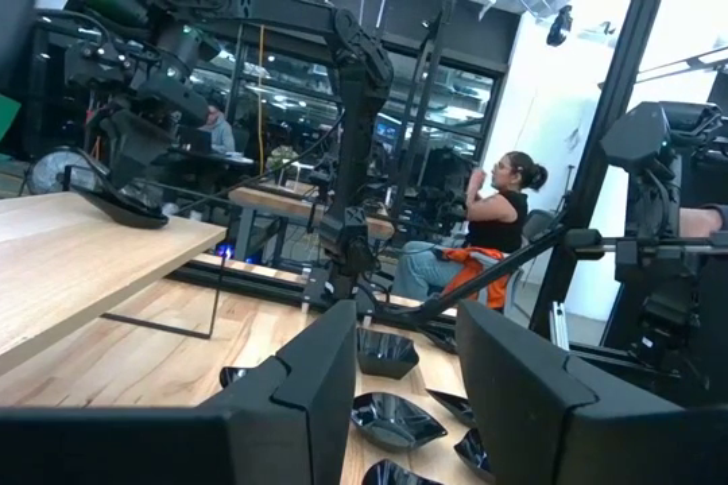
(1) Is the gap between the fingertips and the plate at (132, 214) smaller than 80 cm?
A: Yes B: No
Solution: A: Yes
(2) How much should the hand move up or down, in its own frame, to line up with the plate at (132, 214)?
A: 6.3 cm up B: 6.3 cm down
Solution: B: 6.3 cm down
